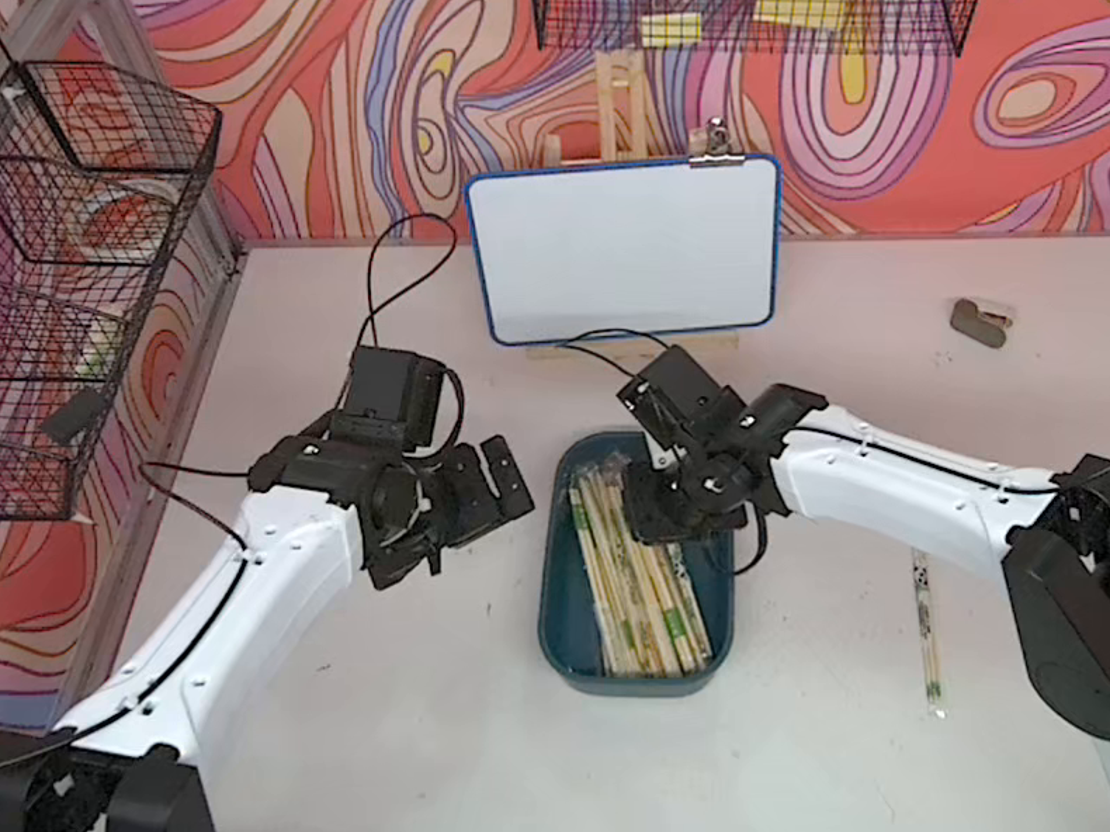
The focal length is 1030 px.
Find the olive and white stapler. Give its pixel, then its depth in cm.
(967, 318), 112.8 cm
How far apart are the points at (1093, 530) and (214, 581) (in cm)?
47.3
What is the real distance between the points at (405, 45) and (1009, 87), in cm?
64.6
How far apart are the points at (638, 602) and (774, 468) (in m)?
0.305
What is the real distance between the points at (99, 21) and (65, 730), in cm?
79.3
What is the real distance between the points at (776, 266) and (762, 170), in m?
0.113
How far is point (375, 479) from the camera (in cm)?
60.4
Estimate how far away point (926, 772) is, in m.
0.857
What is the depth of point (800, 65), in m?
1.093
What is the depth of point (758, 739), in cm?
86.9
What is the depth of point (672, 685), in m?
0.875
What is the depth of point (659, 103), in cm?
112.9
